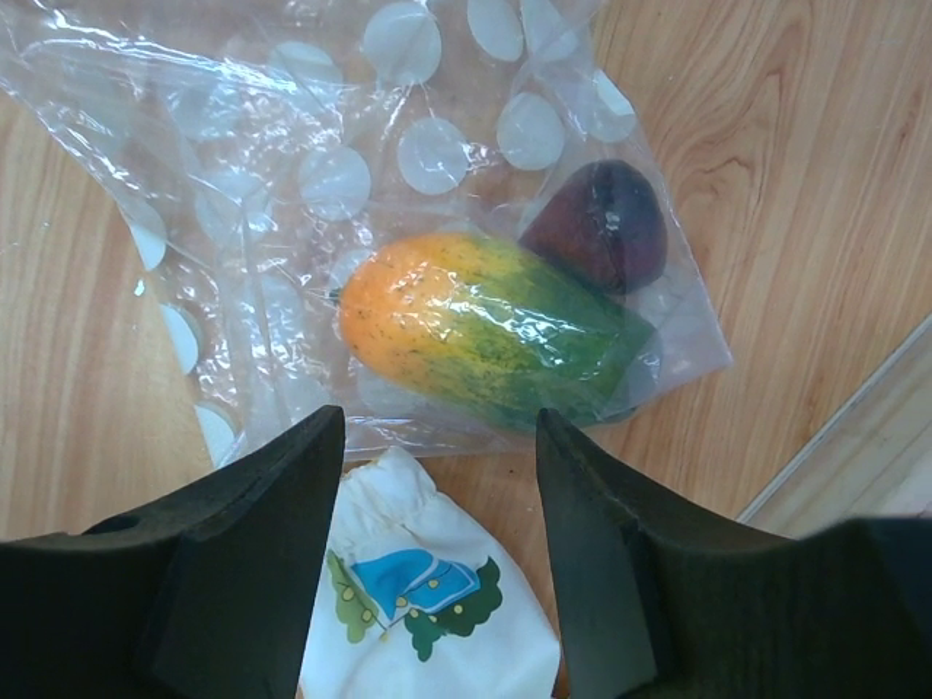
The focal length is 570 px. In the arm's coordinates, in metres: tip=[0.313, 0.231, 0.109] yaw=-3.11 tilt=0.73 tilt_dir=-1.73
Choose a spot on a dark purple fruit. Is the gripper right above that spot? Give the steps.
Dark purple fruit: at (600, 229)
Going straight down, the gripper lands at: (421, 384)
Error right in the picture ≈ 0.066 m
Error up in the picture ≈ 0.052 m
Picture right, in the arm's axes = (cos(yaw), sin(yaw)) = (cos(-3.11), sin(-3.11)) = (-1.000, -0.032)
Picture up, in the arm's axes = (-sin(yaw), cos(yaw)) = (0.032, -1.000)
Move = error right · picture right + error up · picture up = 0.066 · (-1.000, -0.032) + 0.052 · (0.032, -1.000) = (-0.064, -0.054) m
New position = tip + move = (0.313, 0.231) + (-0.064, -0.054) = (0.249, 0.177) m
Distance to move = √((-0.064)² + (-0.054)²) = 0.084 m
Lined up (within 0.02 m)? 0.084 ≥ 0.02, so no
